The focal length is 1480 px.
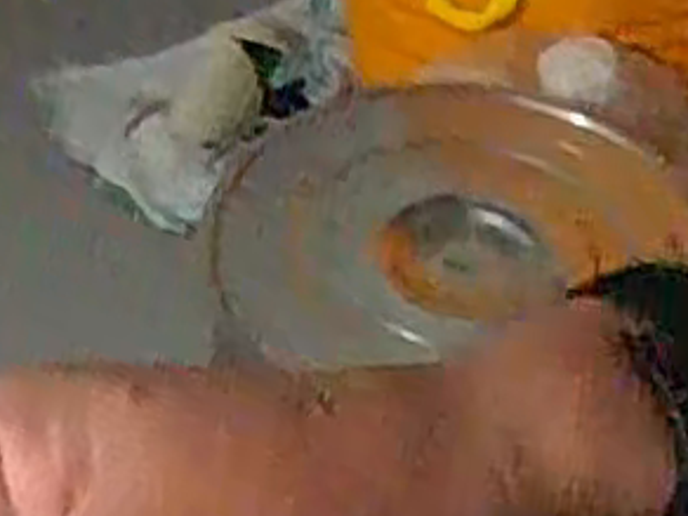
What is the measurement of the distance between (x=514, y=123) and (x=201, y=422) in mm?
1172

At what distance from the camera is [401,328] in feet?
4.20

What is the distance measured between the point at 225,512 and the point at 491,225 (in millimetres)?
1104

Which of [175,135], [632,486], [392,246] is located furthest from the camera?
[175,135]

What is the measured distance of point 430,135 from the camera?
4.798 ft

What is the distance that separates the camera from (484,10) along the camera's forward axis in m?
1.68

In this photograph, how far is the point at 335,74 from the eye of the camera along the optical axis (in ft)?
6.33

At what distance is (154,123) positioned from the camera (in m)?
1.97

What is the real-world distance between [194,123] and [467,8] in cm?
47.6

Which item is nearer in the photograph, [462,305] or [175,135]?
[462,305]

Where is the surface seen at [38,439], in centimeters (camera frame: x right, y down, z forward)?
(-5.4, 3.2, 25.8)

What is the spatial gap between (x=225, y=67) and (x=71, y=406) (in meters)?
1.72

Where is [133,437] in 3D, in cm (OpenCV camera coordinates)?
(-3.6, 3.1, 25.4)

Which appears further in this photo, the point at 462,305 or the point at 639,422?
the point at 462,305

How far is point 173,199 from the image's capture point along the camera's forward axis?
202.6cm

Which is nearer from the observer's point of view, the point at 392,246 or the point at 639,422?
the point at 639,422

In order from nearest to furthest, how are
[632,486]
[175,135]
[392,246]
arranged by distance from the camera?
[632,486] → [392,246] → [175,135]

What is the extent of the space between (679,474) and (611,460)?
14mm

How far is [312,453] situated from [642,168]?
1.14 meters

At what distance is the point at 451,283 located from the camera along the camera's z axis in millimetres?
1314

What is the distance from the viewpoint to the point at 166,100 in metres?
1.94

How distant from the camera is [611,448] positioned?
298mm

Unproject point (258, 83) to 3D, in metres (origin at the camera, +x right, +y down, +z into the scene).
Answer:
(-0.115, -0.233, 1.986)
